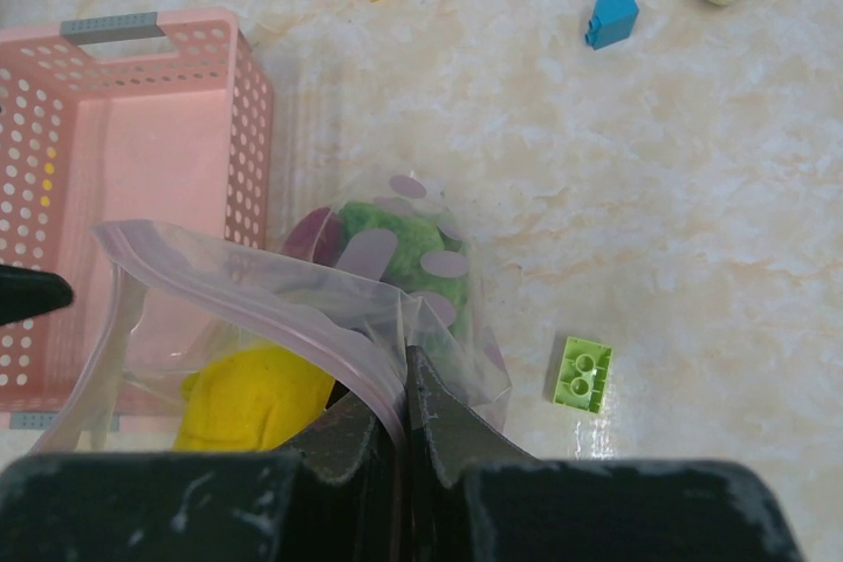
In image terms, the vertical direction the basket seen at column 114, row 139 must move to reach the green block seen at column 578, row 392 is down.
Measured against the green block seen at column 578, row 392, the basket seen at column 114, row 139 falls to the left in the image.
